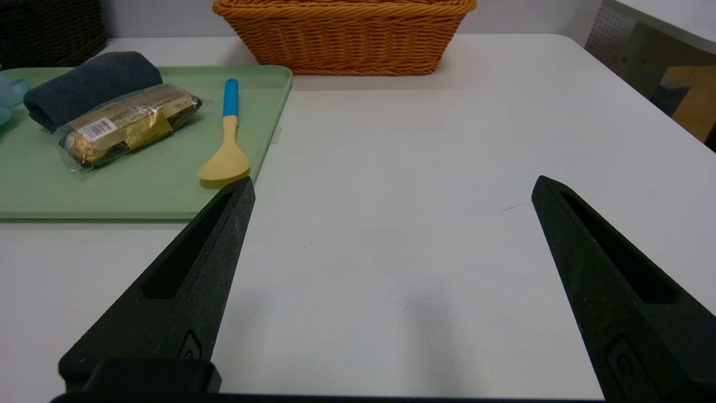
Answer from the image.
sensor-to-pixel (243, 383) distance: 17.8 centimetres.
pixel (438, 163) distance from lens: 31.3 centimetres.
pixel (476, 251) depth (from camera): 23.9 centimetres.
closer to camera (pixel (500, 171) vs pixel (202, 267)): Pixel (202, 267).
distance from camera to pixel (468, 188): 28.7 centimetres.
pixel (57, 199) depth (from camera): 28.2 centimetres.
measured distance pixel (243, 383) to pixel (202, 267): 12.6 centimetres.
pixel (500, 171) → pixel (57, 199) length: 35.6 centimetres.
